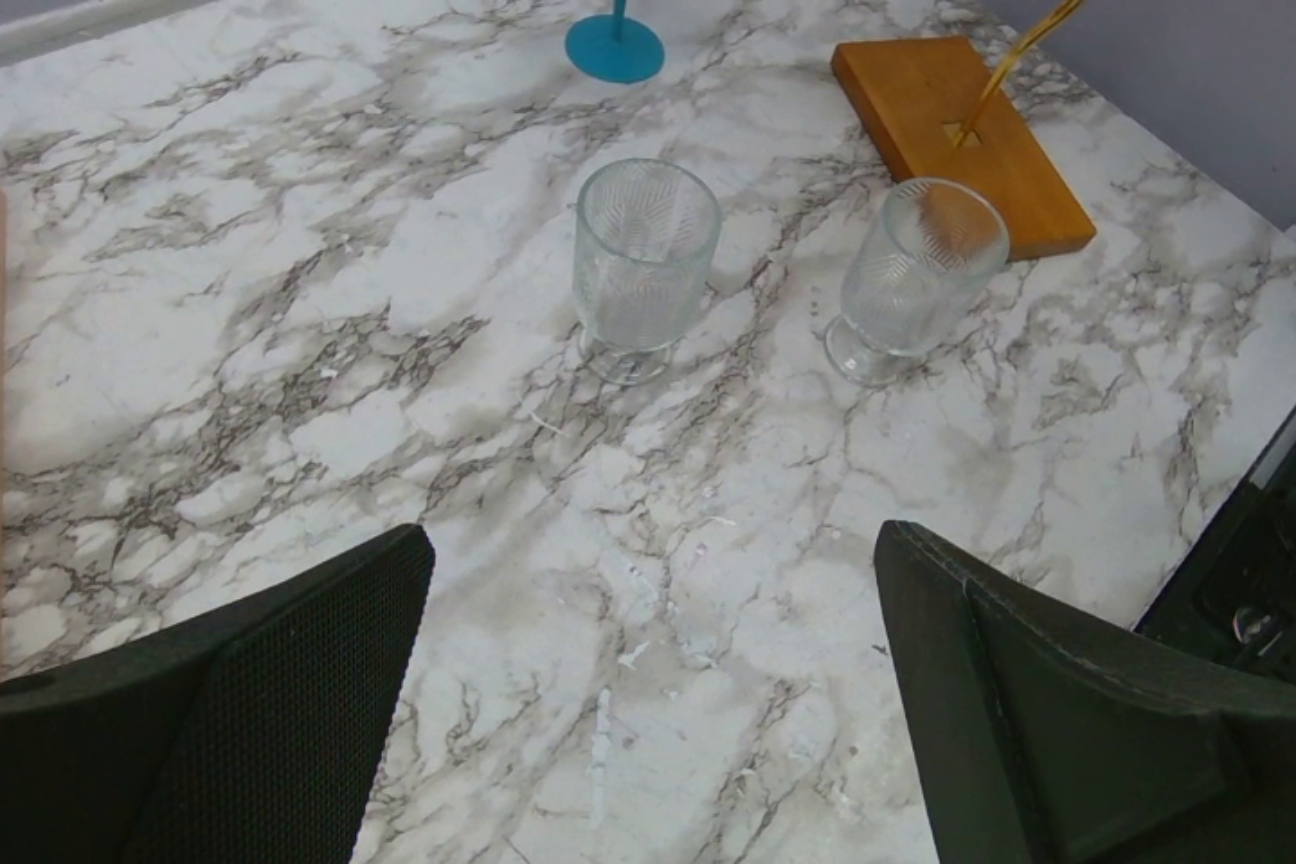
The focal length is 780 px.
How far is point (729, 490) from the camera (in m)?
0.432
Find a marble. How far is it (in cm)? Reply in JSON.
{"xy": [292, 170], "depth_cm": 48.1}
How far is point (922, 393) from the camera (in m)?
0.485
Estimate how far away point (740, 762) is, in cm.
36.8
